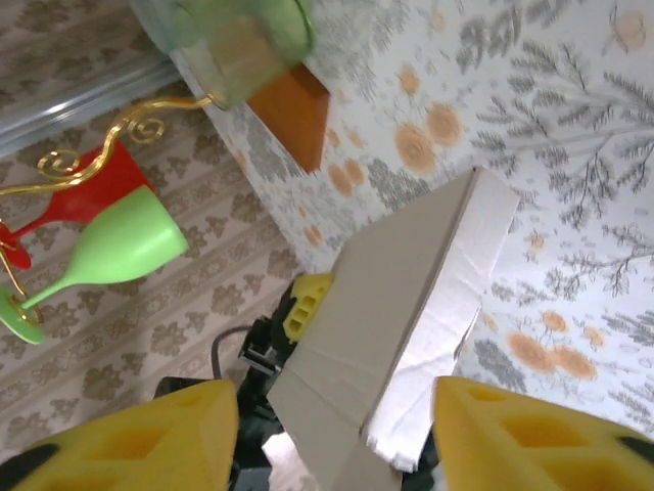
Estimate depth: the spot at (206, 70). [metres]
0.317 metres
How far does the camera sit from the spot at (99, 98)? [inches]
29.3 inches
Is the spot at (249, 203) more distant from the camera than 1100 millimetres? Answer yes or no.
no
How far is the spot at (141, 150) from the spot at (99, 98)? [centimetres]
11.6 centimetres
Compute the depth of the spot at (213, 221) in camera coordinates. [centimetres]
81.7 centimetres
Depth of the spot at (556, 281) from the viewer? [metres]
0.262 metres
